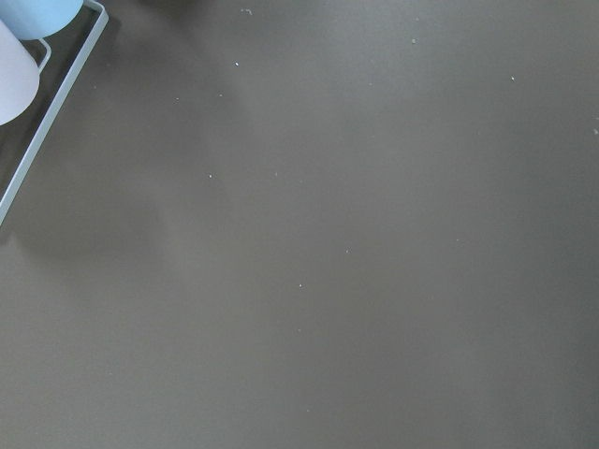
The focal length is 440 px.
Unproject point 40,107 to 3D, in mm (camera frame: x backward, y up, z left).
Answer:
(-374, 103, 223)

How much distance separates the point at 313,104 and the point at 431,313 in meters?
0.230

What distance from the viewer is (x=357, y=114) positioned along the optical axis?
1.389 feet

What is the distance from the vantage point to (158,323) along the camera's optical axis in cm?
37.3

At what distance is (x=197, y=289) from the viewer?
38.2cm

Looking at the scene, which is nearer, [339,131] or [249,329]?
[249,329]

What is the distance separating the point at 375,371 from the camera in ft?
1.309

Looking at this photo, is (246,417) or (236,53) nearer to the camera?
(246,417)

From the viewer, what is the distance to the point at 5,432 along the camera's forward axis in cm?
34.6

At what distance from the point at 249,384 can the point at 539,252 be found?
12.33 inches

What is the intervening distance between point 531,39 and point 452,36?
3.60 inches

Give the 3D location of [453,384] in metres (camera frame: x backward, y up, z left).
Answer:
(-0.409, -0.149, -0.144)

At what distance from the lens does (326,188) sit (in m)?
0.410

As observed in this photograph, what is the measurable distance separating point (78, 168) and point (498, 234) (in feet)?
1.306

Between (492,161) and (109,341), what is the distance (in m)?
0.398

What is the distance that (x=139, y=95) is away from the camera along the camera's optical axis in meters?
0.391

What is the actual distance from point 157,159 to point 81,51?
11.2 cm

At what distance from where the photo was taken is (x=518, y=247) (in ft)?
1.432

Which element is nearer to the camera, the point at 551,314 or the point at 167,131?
the point at 167,131

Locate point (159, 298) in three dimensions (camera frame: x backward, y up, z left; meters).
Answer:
(-0.376, -0.062, 0.121)

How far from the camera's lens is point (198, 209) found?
15.32 inches
